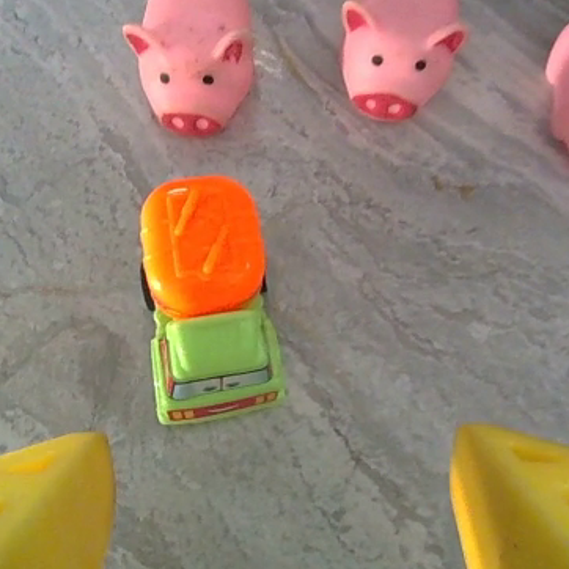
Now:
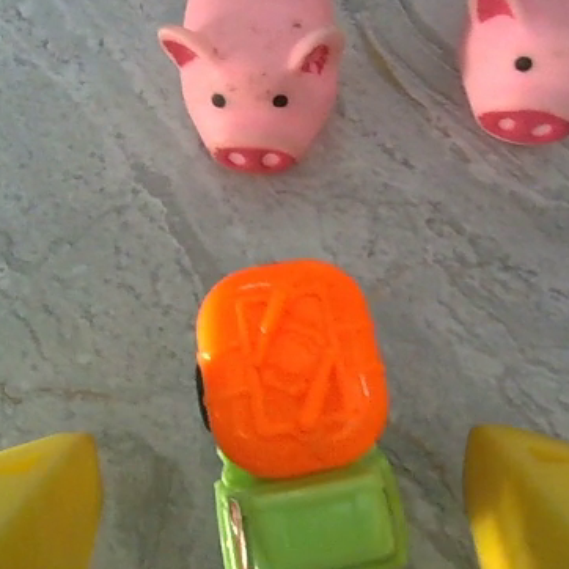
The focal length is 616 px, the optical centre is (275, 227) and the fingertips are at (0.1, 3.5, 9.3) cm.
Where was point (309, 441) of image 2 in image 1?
[208, 283]
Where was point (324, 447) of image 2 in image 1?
[218, 288]
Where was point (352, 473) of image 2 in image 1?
[238, 310]
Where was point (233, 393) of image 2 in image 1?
[161, 253]
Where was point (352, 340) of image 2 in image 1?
[241, 223]
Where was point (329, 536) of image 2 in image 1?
[220, 349]
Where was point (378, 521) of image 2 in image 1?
[252, 338]
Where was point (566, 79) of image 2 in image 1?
[406, 71]
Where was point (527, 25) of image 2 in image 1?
[378, 34]
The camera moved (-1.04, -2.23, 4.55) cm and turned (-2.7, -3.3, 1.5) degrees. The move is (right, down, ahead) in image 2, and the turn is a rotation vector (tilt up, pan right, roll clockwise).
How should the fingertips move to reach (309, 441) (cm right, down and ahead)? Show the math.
Match in image 1: (208, 283)
Lens distortion: small
With the camera's turn undone = (208, 283) rotated by (2.7, 3.3, -1.5) degrees = (245, 255)
Disparity in y = 255 − 441 = -186 px
Pixels from centre = 255 − 227 = 28 px
Depth = (focal length × move down − pixels from centre × move ahead) / disparity = (616 × (-2.23) − 28 × 4.55) / (-186) = (-1373.68 − 127.4) / (-186) = -1501.08 / (-186) = 8.1 cm
Right of the camera = (x − centre x) × depth / focal length = (309 − 275) × 8.1 / 616 = 0.4 cm
Down from the camera = (y − centre y) × depth / focal length = (441 − 227) × 8.1 / 616 = 2.8 cm
From the fingertips = (right, down, depth) − fingertips = (0.4, 2.8, 8.1) − (0.1, 3.5, 9.3) = (0.3, -0.7, -1.2) cm
Between the fingers? maybe
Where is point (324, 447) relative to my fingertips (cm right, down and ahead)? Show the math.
Match in image 1: (218, 288)
Lens distortion: small
With the camera's turn undone = (218, 288) rotated by (2.7, 3.3, -1.5) degrees = (255, 260)
Disparity in y = 260 − 447 = -187 px
Pixels from centre = 260 − 227 = 33 px
Depth = (focal length × move down − pixels from centre × move ahead) / disparity = (616 × (-2.23) − 33 × 4.55) / (-187) = (-1373.68 − 150.15) / (-187) = -1523.83 / (-187) = 8.1 cm
Right of the camera = (x − centre x) × depth / focal length = (324 − 275) × 8.1 / 616 = 0.6 cm
Down from the camera = (y − centre y) × depth / focal length = (447 − 227) × 8.1 / 616 = 2.9 cm
From the fingertips = (right, down, depth) − fingertips = (0.6, 2.9, 8.1) − (0.1, 3.5, 9.3) = (0.5, -0.6, -1.2) cm
Between the fingers? maybe
